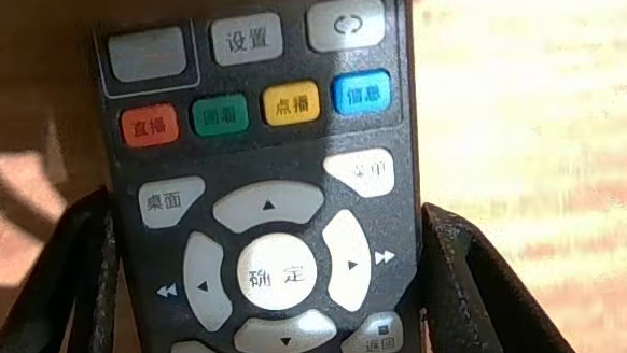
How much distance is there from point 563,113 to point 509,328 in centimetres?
5.6

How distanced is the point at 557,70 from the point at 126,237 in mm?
88

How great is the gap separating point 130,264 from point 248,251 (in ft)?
0.068

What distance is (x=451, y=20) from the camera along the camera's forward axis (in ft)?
0.457

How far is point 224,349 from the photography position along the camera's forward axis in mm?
124

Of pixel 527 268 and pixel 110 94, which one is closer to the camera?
pixel 110 94

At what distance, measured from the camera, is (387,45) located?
0.118 m

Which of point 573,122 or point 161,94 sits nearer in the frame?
point 161,94

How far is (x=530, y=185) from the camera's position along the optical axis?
150 millimetres

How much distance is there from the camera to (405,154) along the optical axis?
0.122 metres

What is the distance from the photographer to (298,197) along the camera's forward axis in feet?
0.393

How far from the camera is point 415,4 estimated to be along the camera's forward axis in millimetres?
137

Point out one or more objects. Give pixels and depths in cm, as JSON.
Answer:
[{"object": "slim grey remote control", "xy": [279, 116], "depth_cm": 11.7}]

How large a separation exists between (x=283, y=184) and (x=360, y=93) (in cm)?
1.9

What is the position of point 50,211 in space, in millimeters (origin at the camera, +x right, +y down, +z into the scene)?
(-52, 7, 135)

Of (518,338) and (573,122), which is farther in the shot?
(573,122)

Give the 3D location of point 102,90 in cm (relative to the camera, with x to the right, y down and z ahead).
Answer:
(-3.4, -1.4, 11.2)

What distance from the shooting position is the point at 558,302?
0.518 feet
